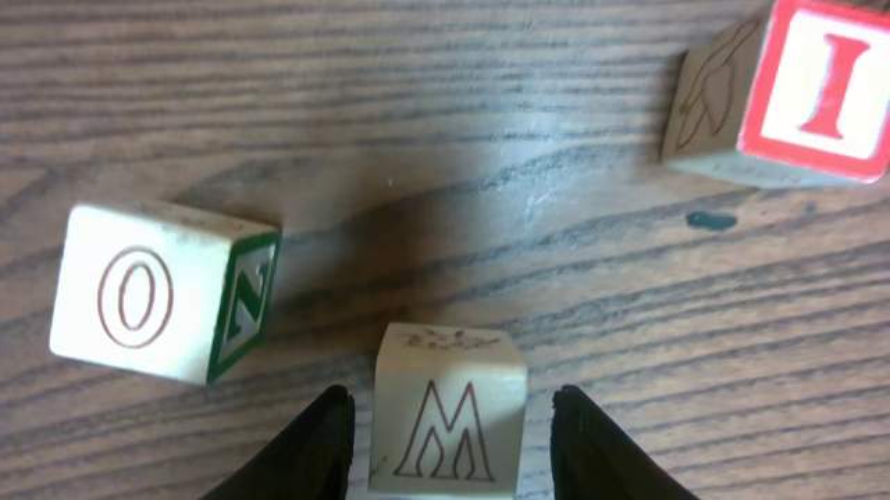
1. Distance between end-effector fingertips and the drawing seen at (431,417), in centimetres? Leave out the unit.
0.8
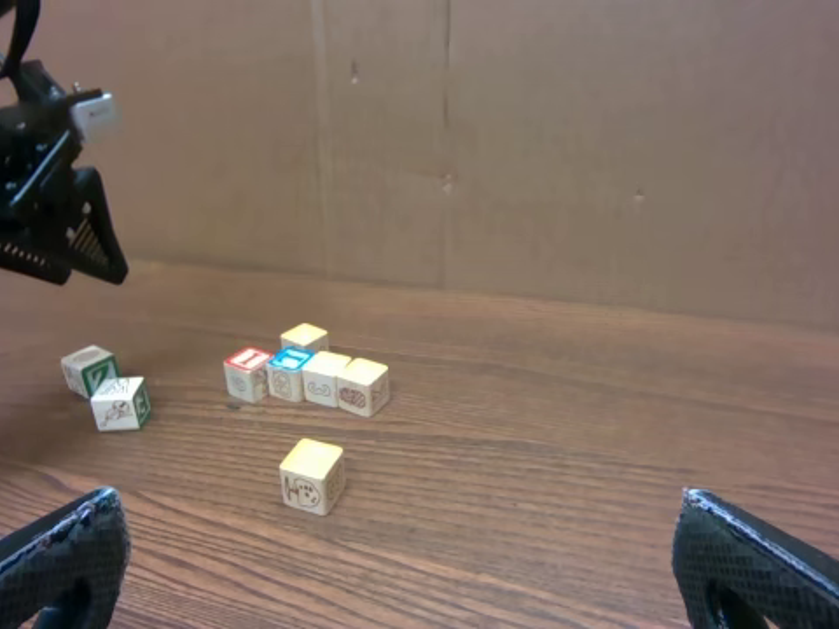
2. Distance between end-effector fingertips and the drawing seen at (353,399), in centimetres? Leave out the unit.
33.9
